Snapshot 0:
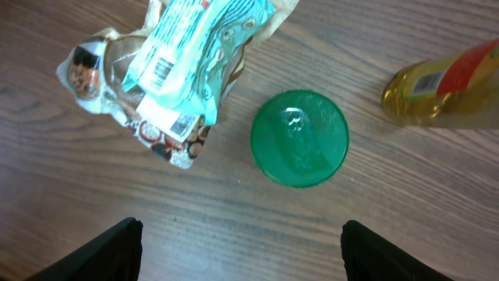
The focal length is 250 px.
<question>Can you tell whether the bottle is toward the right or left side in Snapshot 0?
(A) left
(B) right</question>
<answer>B</answer>
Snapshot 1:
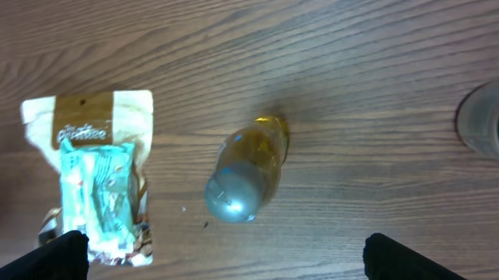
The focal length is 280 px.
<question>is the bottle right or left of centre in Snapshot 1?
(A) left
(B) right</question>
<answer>B</answer>
